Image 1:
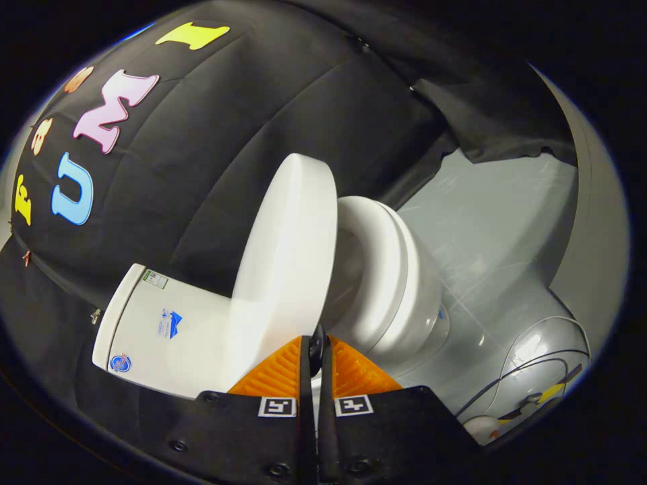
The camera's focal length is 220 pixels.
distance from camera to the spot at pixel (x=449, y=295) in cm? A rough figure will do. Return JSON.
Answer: {"estimate_cm": 60}
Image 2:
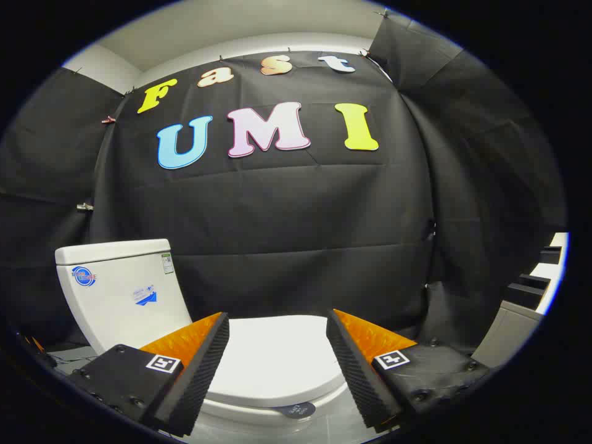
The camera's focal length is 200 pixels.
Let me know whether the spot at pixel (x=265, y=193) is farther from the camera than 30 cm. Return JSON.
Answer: {"estimate": true}
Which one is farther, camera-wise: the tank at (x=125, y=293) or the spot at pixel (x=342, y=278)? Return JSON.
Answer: {"estimate": "spot at pixel (x=342, y=278)"}
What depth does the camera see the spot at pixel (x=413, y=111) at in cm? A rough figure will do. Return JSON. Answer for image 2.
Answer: {"estimate_cm": 74}
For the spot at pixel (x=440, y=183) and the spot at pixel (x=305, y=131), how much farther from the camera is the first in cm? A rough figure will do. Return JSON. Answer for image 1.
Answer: {"estimate_cm": 21}
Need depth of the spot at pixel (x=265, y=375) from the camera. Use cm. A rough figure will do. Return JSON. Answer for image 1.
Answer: {"estimate_cm": 9}
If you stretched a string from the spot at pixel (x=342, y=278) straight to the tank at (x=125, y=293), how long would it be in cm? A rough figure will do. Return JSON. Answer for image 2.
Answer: {"estimate_cm": 79}
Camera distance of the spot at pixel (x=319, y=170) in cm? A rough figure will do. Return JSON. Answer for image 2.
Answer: {"estimate_cm": 80}
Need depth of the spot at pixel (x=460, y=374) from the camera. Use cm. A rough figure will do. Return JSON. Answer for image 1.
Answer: {"estimate_cm": 40}
